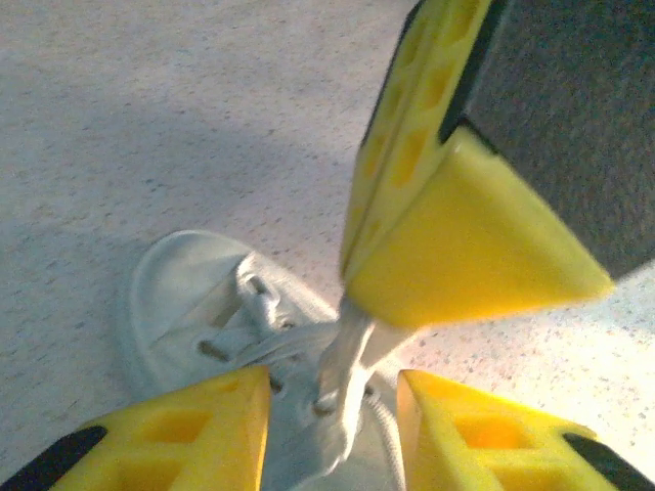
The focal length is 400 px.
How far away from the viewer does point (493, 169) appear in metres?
0.051

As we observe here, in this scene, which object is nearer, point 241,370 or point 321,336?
point 241,370

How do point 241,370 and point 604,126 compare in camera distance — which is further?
point 241,370

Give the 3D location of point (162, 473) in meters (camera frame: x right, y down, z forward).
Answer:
(-0.025, 0.034, 0.059)

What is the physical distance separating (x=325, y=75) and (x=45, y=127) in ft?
0.814

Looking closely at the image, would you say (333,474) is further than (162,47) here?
No

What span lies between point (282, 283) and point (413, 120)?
0.490 feet

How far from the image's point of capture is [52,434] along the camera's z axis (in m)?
0.189

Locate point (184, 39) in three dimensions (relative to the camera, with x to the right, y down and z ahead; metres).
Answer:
(-0.138, -0.199, 0.382)

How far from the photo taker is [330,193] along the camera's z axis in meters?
0.313

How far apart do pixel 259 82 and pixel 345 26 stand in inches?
6.38

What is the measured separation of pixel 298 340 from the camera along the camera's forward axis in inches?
6.75

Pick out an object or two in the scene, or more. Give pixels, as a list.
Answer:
- working lace [346,349]

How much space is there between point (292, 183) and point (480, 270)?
0.259 metres

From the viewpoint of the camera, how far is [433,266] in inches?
2.52

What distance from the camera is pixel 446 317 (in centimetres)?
7.1

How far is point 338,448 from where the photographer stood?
13.5cm

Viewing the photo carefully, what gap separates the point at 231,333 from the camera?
178mm
